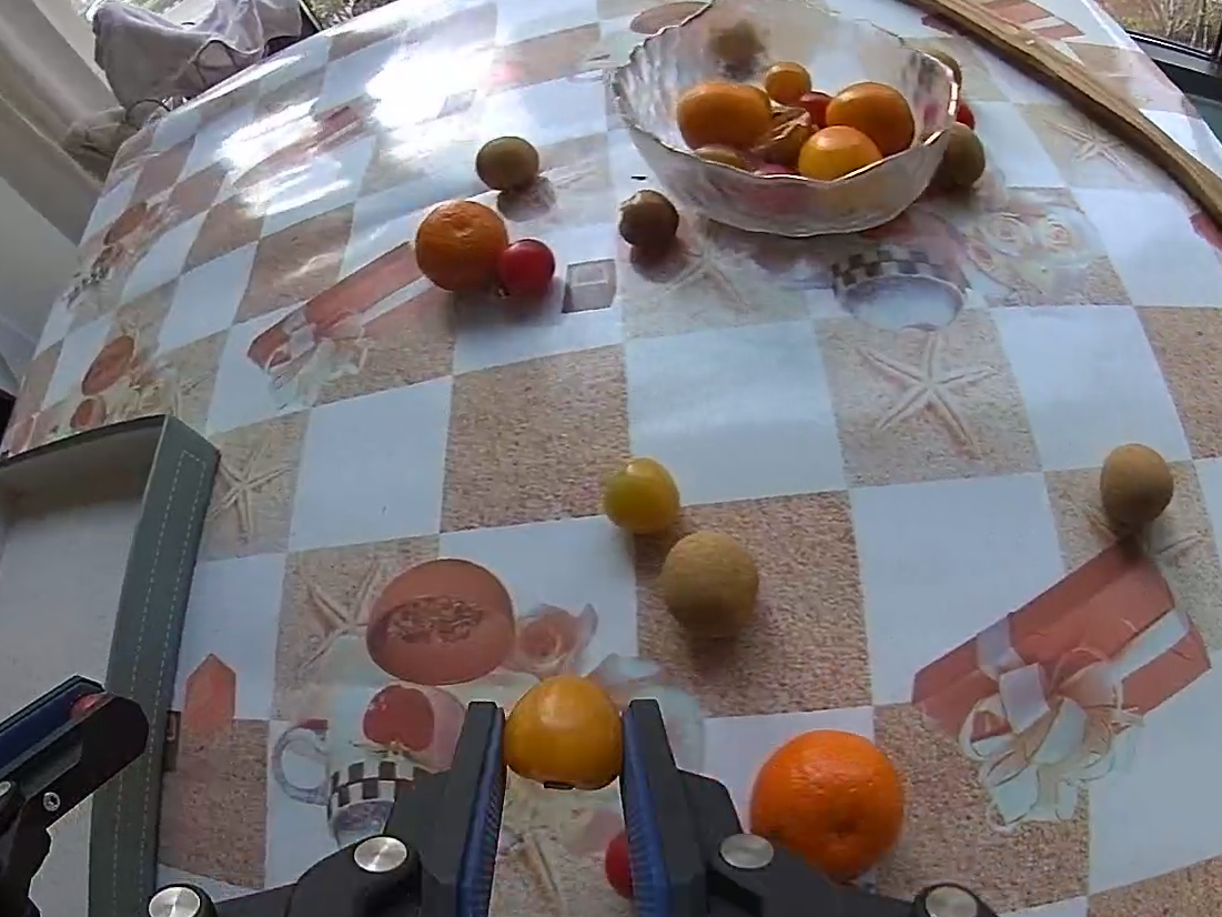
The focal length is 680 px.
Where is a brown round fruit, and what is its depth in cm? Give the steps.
Position in the image: (709, 584)
Edges: (671, 547), (748, 623)
Span in pixels = √((748 − 671)² + (623 − 547)²) = 108 px
Physical span ≈ 2.9 cm
Depth = focal length × physical span / span in pixels = 680 × 2.9 / 108 = 18.3 cm
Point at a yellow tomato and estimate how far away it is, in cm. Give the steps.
Position in the image: (639, 497)
Edges: (617, 525), (669, 473)
Span in pixels = √((669 − 617)² + (525 − 473)²) = 74 px
Physical span ≈ 2.1 cm
Depth = focal length × physical span / span in pixels = 680 × 2.1 / 74 = 19.3 cm
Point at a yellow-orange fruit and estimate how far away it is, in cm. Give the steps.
Position in the image: (565, 731)
Edges: (505, 733), (622, 733)
Span in pixels = 622 − 505 = 117 px
Physical span ≈ 1.9 cm
Depth = focal length × physical span / span in pixels = 680 × 1.9 / 117 = 11.0 cm
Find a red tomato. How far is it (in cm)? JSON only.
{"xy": [527, 271], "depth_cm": 23.7}
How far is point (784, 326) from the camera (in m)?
0.21
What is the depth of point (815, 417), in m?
0.20
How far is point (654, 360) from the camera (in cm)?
22.4
